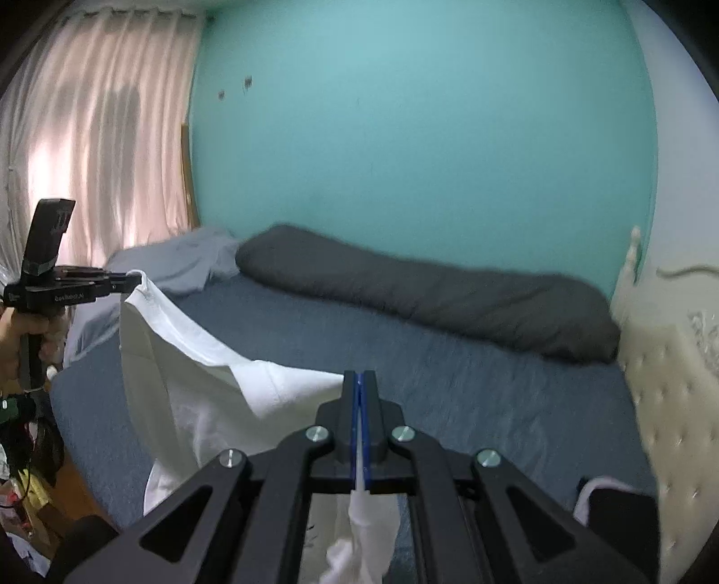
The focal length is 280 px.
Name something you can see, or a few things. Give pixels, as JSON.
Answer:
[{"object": "shirt", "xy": [189, 360]}]

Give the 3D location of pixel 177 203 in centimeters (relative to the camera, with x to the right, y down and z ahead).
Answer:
(-137.6, -80.0, 168.5)

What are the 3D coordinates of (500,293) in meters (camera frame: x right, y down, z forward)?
(0.547, -0.055, 0.952)

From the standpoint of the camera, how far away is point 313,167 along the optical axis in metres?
1.309

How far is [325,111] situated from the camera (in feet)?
3.753

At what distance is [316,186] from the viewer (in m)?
1.346

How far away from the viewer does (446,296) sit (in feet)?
3.337

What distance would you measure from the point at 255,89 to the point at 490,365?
6.277 feet

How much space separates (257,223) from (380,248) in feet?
2.722

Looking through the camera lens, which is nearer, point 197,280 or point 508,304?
point 508,304

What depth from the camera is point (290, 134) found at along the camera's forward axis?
1274 mm

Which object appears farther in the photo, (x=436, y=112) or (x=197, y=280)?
(x=197, y=280)

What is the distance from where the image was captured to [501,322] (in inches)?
35.64

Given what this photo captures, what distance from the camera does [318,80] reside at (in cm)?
106.8

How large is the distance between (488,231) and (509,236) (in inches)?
3.92

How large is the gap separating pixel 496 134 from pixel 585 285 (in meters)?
0.725

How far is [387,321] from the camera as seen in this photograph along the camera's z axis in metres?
1.078
